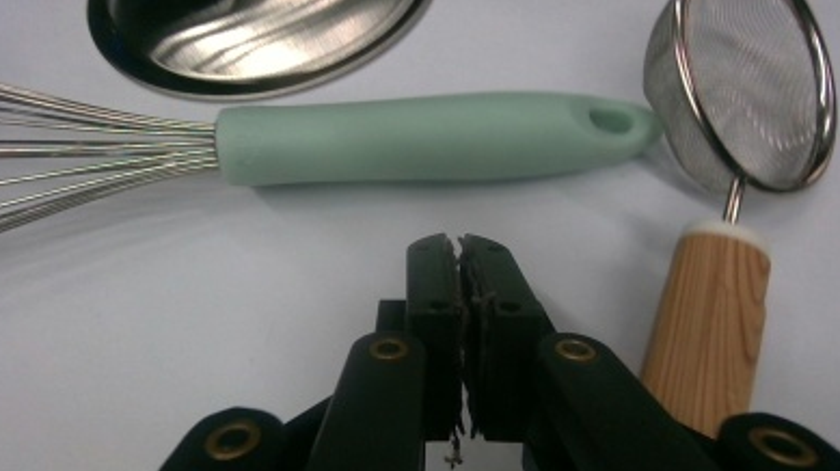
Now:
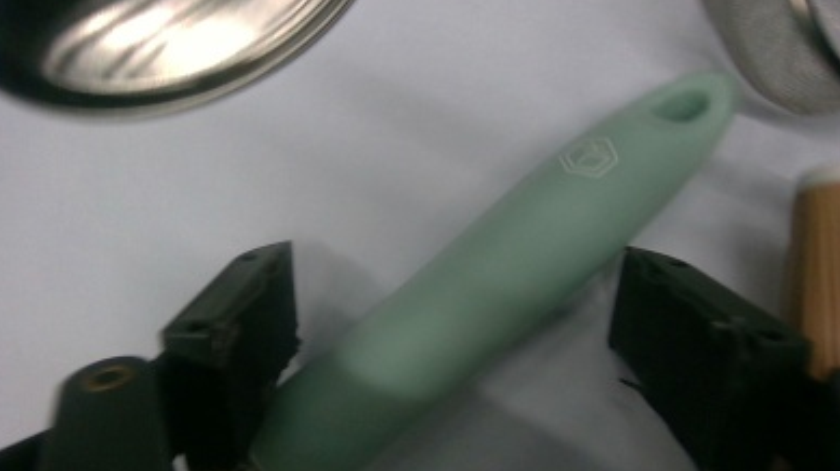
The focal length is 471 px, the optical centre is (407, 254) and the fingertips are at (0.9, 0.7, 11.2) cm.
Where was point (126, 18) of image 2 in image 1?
[219, 31]
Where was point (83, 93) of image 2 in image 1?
[176, 74]
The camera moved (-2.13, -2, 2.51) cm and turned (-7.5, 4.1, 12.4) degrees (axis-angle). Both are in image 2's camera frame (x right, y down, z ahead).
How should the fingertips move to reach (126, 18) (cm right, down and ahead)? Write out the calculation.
Same point in image 1: (219, 31)
Lens distortion: small
With the camera's turn undone = (219, 31) rotated by (7.5, -4.1, -12.4) degrees = (108, -4)
Shift in y = -4 − 18 = -22 px
Pixels from centre = -4 − 254 = -258 px
Depth = (focal length × move down − pixels from centre × move ahead) / shift = (471 × (-2) − (-258) × 2.51) / (-22) = (-942 − (-647.58)) / (-22) = -294.42 / (-22) = 13.4 cm
Right of the camera = (x − centre x) × depth / focal length = (126 − 407) × 13.4 / 471 = -8.0 cm
Down from the camera = (y − centre y) × depth / focal length = (18 − 254) × 13.4 / 471 = -6.7 cm
Offset = (right, down, depth) − fingertips = (-8.0, -6.7, 13.4) − (0.9, 0.7, 11.2) = (-8.9, -7.4, 2.2) cm
If I closed now, would that point be between the fingertips? no
